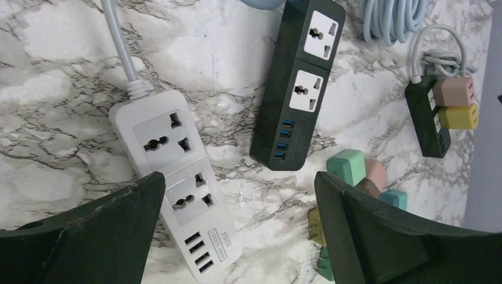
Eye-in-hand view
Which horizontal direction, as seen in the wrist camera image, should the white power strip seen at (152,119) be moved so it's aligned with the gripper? right
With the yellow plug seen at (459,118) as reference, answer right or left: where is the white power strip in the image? left
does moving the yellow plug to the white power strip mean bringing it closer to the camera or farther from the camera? closer
